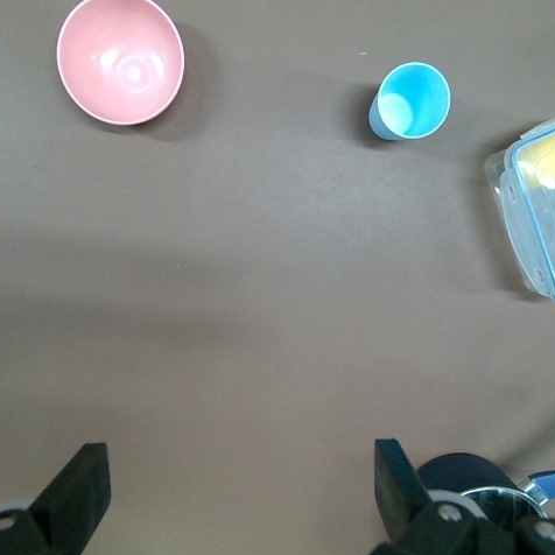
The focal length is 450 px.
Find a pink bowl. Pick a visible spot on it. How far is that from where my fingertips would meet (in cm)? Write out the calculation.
Where the fingertips would meet: at (243, 446), depth ≈ 16.4 cm
Pink bowl: at (121, 55), depth ≈ 51.4 cm
Ahead = object depth − fingertip depth = 51.4 − 16.4 = 35.0 cm
Right of the fingertips ≈ -16.3 cm
Down from the fingertips ≈ -32.0 cm
Total distance = √(ahead² + right² + down²) = √(35.0² + (-16.3)² + (-32.0)²) = 50.1 cm
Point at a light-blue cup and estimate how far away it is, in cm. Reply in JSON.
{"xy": [412, 104], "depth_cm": 53.1}
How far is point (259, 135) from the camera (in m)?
0.54
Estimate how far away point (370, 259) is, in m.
0.57
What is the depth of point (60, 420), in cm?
59.1
